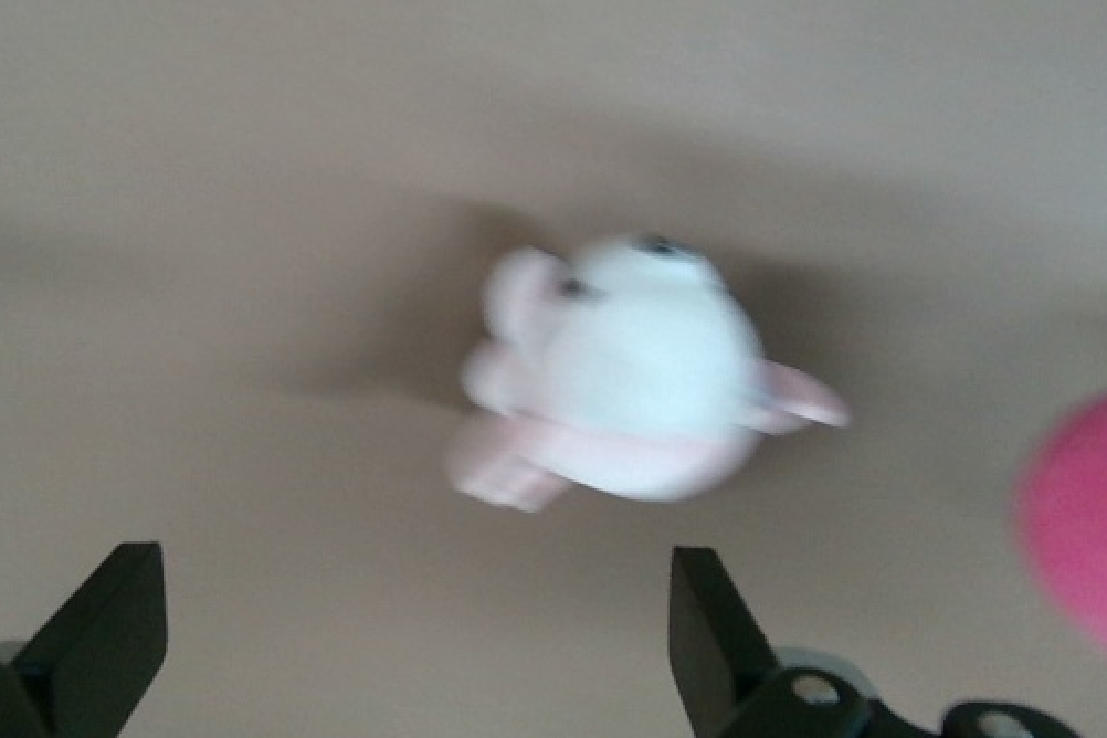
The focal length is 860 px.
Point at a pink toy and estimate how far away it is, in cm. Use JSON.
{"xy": [624, 383], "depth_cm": 33.2}
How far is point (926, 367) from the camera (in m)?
0.553
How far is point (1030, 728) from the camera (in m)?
0.094
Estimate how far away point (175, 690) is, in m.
0.500
